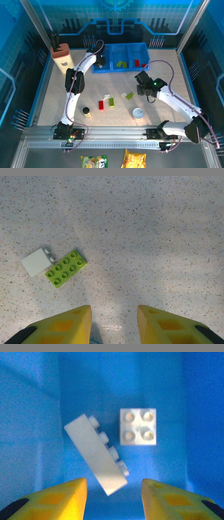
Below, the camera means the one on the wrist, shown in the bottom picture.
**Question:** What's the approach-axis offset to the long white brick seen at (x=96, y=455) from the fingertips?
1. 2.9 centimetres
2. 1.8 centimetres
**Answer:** 2. 1.8 centimetres

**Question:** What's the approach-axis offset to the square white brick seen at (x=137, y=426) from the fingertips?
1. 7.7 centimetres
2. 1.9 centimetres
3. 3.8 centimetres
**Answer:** 3. 3.8 centimetres

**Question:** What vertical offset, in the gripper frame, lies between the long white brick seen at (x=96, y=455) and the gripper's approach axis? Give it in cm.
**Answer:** 1.2 centimetres up

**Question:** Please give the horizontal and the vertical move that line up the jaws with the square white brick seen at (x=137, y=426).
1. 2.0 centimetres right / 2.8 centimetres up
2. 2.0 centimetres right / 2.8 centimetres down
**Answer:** 1. 2.0 centimetres right / 2.8 centimetres up

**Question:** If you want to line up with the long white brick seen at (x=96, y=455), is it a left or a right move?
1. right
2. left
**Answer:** 2. left

